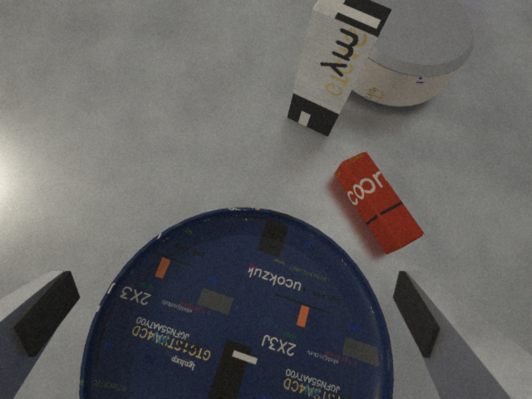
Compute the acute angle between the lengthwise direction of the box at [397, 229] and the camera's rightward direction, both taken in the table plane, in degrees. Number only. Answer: 62
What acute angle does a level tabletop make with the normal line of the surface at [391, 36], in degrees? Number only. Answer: 90
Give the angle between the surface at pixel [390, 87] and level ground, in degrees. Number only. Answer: 90
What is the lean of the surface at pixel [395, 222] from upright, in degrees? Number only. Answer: 90
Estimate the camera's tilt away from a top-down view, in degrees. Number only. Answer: 22
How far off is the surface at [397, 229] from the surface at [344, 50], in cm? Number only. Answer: 8.8
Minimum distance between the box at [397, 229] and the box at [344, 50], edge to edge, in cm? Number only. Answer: 2.3
